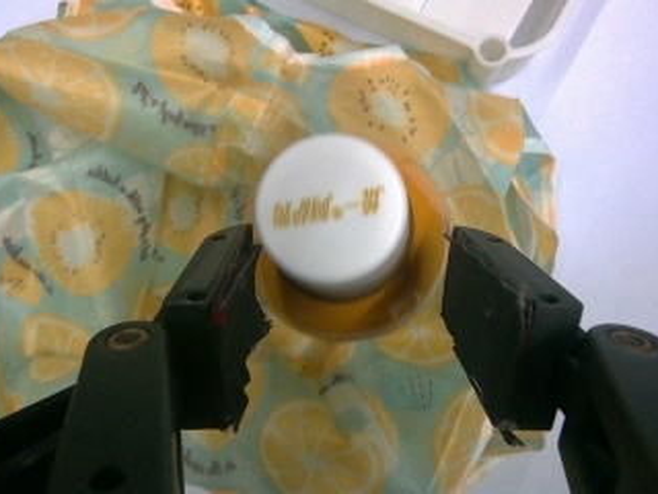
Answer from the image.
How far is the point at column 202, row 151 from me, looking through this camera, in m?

about 0.190 m

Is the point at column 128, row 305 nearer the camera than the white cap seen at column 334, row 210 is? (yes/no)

no

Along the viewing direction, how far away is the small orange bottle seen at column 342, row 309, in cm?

about 10.8 cm

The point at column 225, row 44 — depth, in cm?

about 18.2 cm

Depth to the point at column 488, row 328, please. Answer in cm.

about 8.5 cm

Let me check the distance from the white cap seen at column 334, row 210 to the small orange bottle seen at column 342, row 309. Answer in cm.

about 2.7 cm

